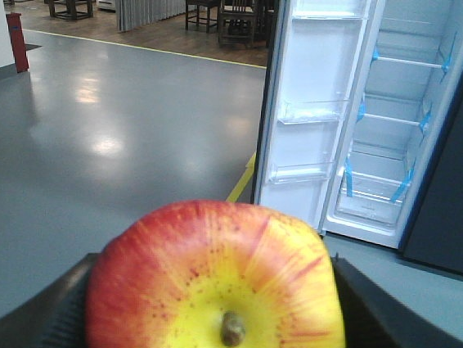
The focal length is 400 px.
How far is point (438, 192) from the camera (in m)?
1.680
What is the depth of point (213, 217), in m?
0.100
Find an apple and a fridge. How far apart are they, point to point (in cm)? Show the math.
Apple: at (213, 298), depth ~ 9.4 cm
Fridge: at (365, 74), depth ~ 160.8 cm
Difference across the image ~ 74.0 cm
Depth difference = 160.8 - 9.4 = 151.4 cm
Total distance = sqrt(difference across the image**2 + depth difference**2) = sqrt(74.0**2 + 151.4**2) = 168.5 cm
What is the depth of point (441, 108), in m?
1.601
